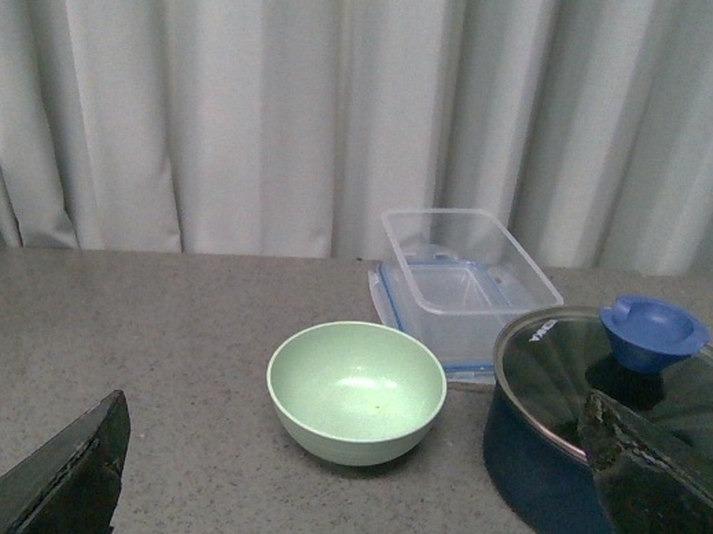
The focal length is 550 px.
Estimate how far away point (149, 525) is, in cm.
37.1
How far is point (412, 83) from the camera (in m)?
0.589
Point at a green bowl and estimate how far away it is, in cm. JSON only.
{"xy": [357, 390], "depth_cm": 47.4}
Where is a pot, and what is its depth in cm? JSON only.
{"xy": [642, 350], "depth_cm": 31.8}
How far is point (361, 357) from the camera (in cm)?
48.1
